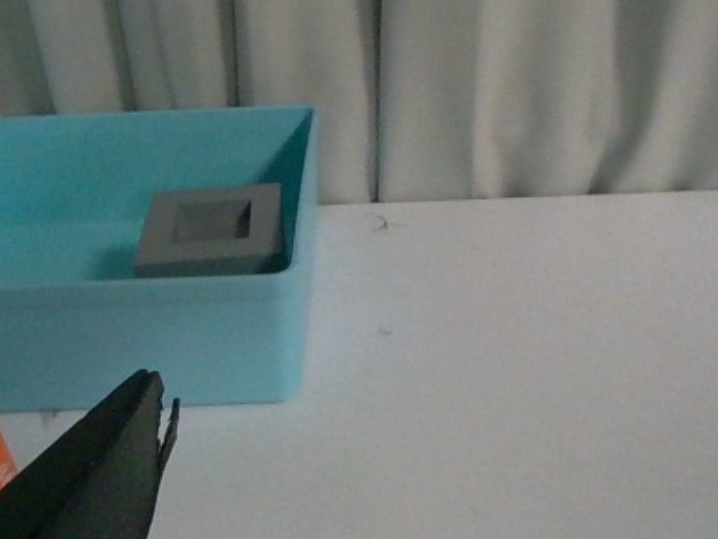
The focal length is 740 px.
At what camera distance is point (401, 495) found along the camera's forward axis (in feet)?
1.334

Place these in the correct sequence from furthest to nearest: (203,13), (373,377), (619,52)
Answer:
1. (619,52)
2. (203,13)
3. (373,377)

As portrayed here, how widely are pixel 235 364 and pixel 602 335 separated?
0.249m

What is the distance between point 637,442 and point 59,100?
49.2cm

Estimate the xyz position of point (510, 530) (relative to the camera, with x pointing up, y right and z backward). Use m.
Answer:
(-0.134, 0.078, -0.386)

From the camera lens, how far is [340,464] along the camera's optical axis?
0.425 metres

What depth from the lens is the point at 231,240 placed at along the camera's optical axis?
1.512 ft

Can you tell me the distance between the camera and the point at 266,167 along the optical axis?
2.013ft

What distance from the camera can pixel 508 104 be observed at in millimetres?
612

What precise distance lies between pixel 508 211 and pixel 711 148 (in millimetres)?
186

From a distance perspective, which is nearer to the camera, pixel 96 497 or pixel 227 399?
pixel 96 497

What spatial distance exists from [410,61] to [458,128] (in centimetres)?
7.4

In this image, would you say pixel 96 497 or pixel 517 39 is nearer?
pixel 96 497

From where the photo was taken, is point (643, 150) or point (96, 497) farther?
point (643, 150)

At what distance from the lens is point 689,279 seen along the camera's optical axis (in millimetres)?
553

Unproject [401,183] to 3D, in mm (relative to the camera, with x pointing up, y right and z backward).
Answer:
(76, 38, -649)

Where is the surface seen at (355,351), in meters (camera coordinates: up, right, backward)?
(-0.055, -0.002, -0.501)

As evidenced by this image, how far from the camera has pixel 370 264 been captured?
0.582 metres

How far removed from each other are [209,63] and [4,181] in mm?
208

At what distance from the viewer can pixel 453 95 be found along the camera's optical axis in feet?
1.928

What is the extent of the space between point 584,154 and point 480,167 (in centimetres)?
9.5

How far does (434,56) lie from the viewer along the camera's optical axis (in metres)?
0.564

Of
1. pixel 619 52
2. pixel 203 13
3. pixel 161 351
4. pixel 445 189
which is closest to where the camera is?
pixel 161 351
